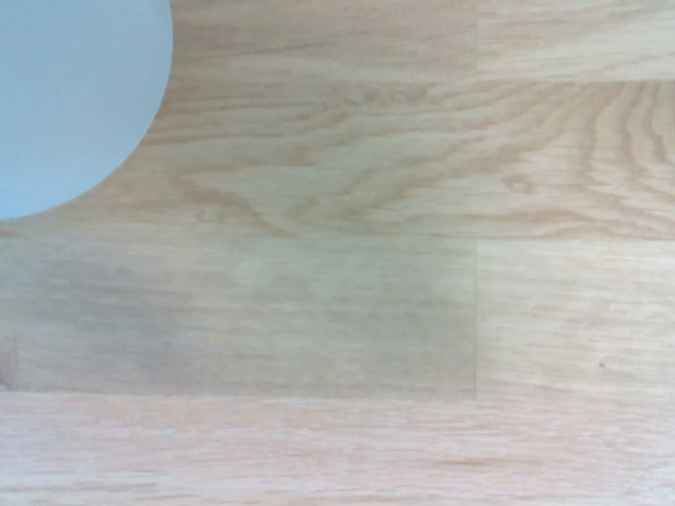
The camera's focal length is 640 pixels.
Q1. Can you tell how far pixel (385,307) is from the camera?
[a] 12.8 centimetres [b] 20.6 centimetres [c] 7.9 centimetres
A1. [b]

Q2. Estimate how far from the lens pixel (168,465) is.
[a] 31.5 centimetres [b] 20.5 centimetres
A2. [b]

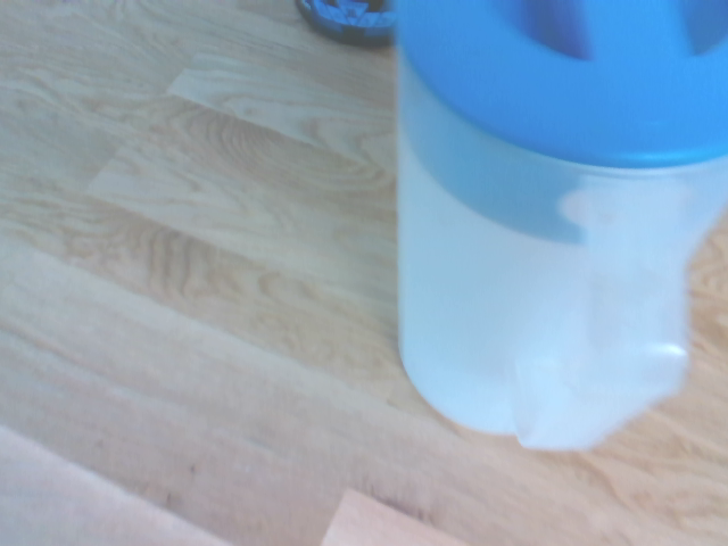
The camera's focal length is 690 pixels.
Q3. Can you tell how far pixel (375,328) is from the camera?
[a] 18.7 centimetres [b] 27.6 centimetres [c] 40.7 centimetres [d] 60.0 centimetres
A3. [c]

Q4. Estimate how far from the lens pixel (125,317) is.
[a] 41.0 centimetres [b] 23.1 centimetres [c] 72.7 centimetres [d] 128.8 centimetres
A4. [a]

